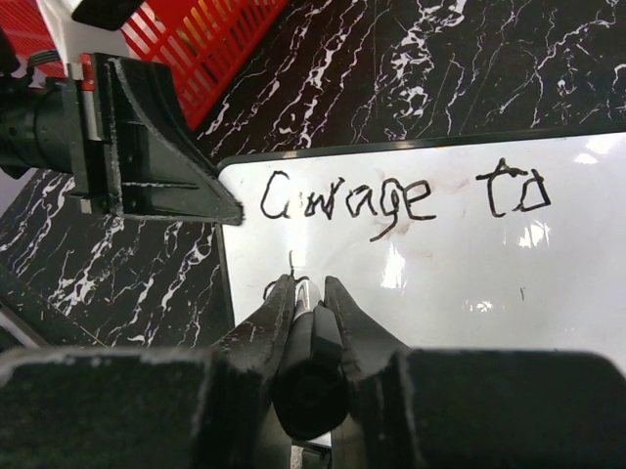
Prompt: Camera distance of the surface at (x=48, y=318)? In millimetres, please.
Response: 454

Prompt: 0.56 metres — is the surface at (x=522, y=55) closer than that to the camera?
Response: Yes.

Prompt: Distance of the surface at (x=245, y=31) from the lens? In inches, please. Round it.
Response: 20

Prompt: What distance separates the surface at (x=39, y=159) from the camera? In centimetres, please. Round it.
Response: 26

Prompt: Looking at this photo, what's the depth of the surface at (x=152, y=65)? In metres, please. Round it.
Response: 0.25

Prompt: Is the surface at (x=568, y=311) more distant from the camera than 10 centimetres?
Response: Yes.

